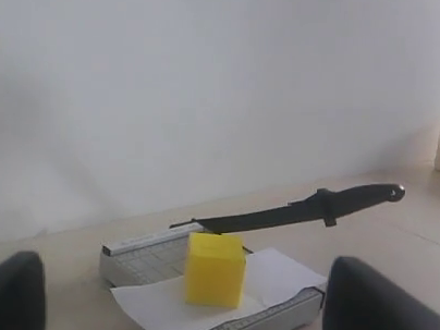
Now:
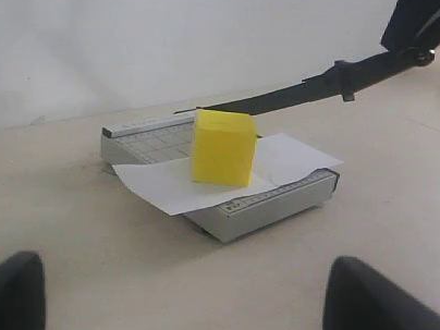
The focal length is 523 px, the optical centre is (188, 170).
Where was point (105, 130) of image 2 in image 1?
[104, 248]
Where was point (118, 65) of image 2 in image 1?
[119, 180]
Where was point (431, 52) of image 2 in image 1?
[401, 189]
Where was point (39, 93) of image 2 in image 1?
[45, 208]
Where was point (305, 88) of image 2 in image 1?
[290, 211]
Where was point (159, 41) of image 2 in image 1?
[157, 157]
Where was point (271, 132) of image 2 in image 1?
[261, 246]
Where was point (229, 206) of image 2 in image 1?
out of view
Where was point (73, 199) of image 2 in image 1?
[73, 320]
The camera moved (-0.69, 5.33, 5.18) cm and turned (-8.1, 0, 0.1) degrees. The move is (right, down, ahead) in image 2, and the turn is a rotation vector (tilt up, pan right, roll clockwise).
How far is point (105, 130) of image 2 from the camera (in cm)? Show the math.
Same point in image 1: (104, 248)
Lens distortion: small
With the camera's turn undone = (104, 248) rotated by (8.1, 0, -0.1) degrees = (105, 174)
Disparity in y = 174 - 130 = 44 px
Pixels from centre = 174 - 170 = 4 px
Depth = (focal length * move down - pixels from centre * move ahead) / disparity = (523 * 5.33 - 4 * 5.18) / 44 = (2787.59 - 20.72) / 44 = 2766.87 / 44 = 62.9 cm
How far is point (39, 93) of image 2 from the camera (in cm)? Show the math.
Same point in image 1: (45, 208)
Lens distortion: small
With the camera's turn undone = (45, 208) rotated by (8.1, 0, -0.1) degrees = (45, 134)
Disparity in y = 134 - 93 = 41 px
Pixels from centre = 134 - 170 = -36 px
Depth = (focal length * move down - pixels from centre * move ahead) / disparity = (523 * 5.33 - (-36) * 5.18) / 41 = (2787.59 - (-186.48)) / 41 = 2974.07 / 41 = 72.5 cm
